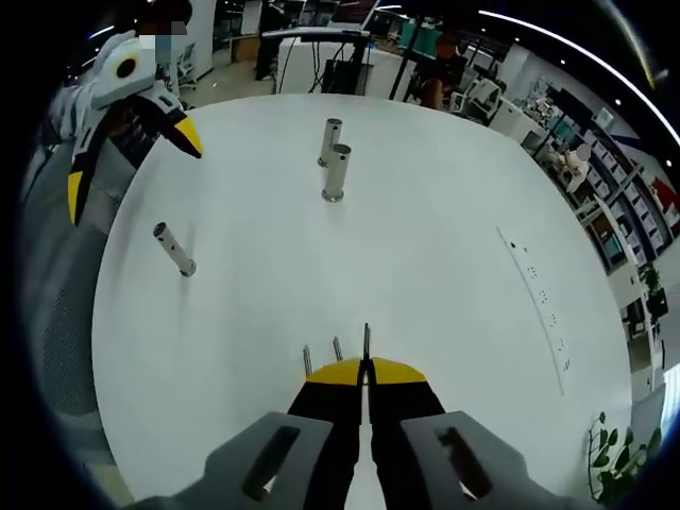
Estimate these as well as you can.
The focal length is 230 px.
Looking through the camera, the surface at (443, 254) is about 24.5 centimetres away.
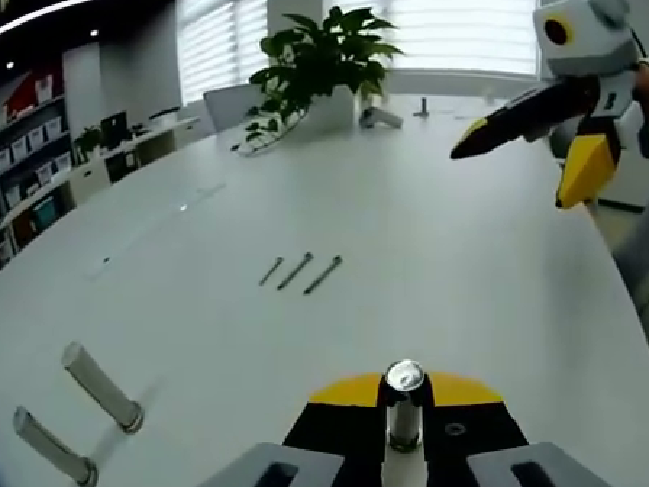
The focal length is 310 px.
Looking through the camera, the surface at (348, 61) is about 71.5 centimetres away.
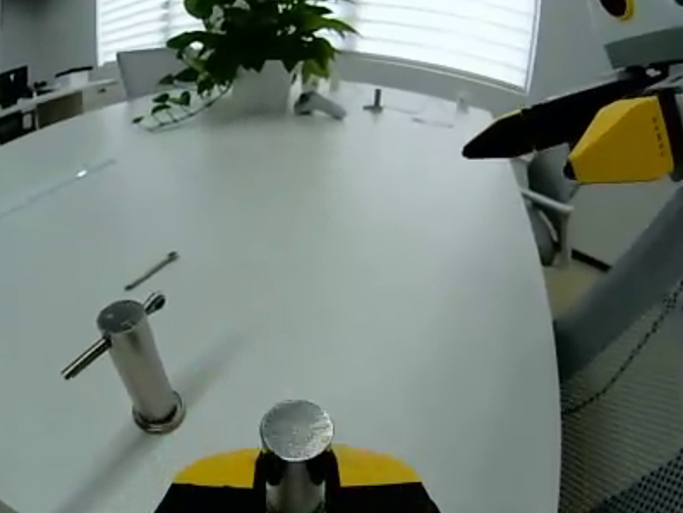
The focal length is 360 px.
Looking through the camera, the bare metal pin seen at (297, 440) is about 8.9 centimetres away.
